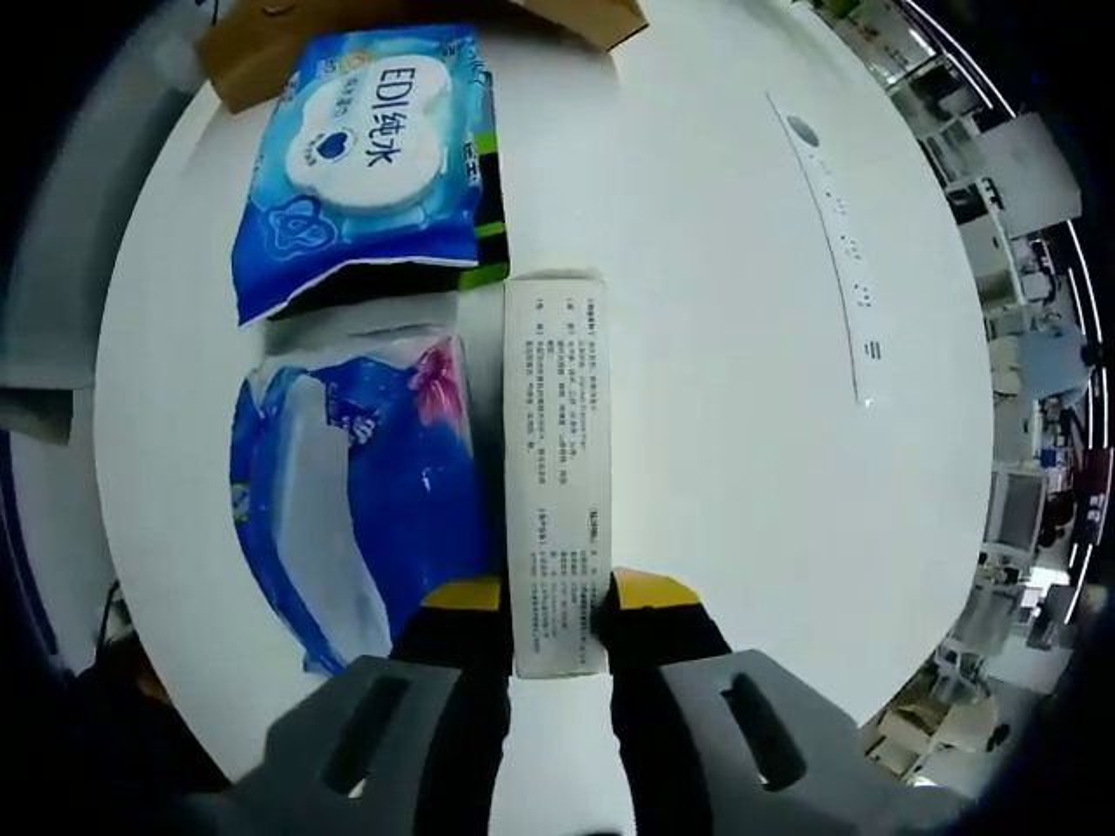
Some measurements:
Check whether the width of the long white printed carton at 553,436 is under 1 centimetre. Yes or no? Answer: no
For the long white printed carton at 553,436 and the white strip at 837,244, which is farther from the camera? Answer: The white strip sits farther back.
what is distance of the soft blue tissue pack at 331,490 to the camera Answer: It's roughly 8.5 centimetres from the lens.
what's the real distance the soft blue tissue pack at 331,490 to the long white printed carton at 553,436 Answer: ~6.3 centimetres
